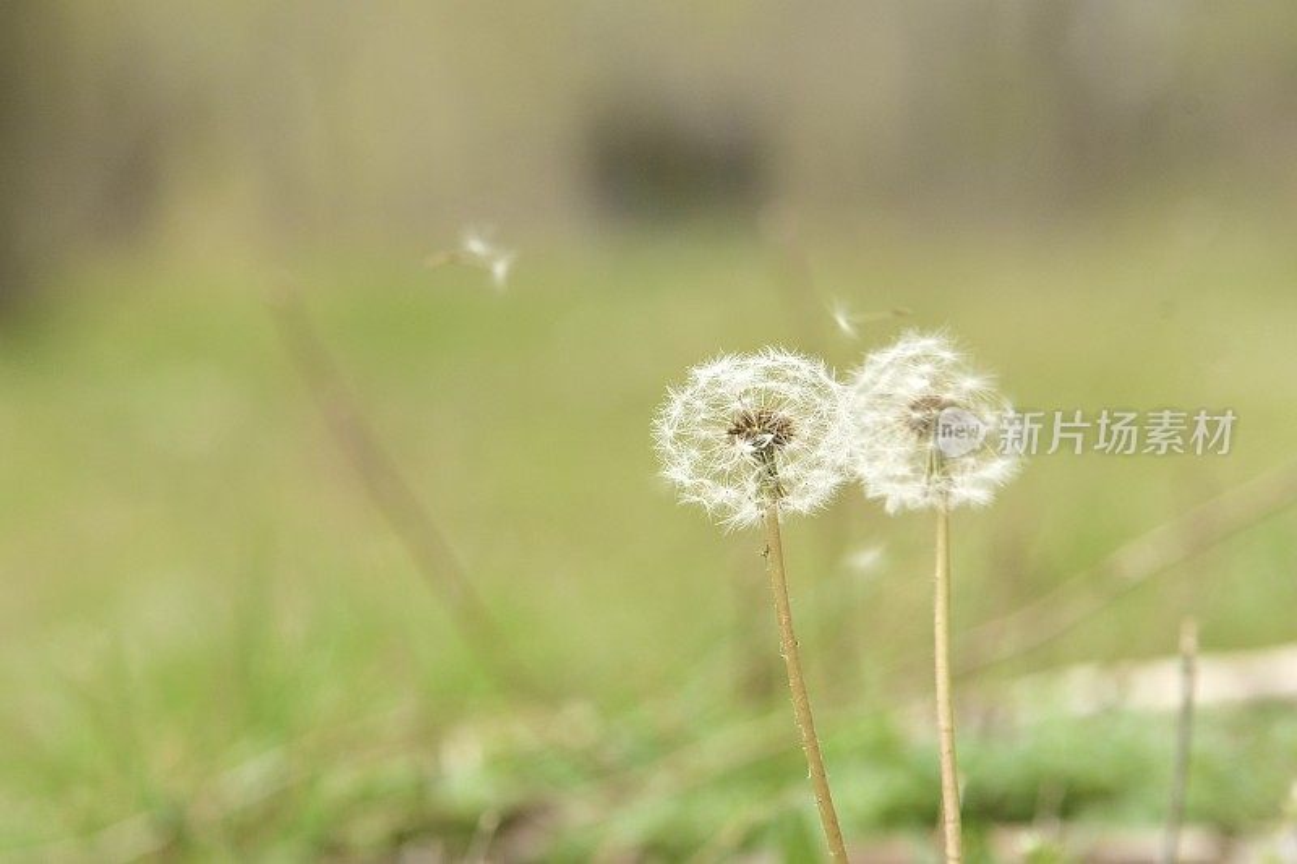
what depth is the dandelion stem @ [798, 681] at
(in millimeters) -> 475 millimeters
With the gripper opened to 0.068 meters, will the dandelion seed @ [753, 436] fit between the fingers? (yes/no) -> Yes
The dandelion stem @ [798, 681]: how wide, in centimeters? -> 0.3 centimeters
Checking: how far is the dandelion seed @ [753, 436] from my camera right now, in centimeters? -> 48.3 centimeters
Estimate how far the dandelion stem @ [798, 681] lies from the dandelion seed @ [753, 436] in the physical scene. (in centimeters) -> 5.3 centimeters
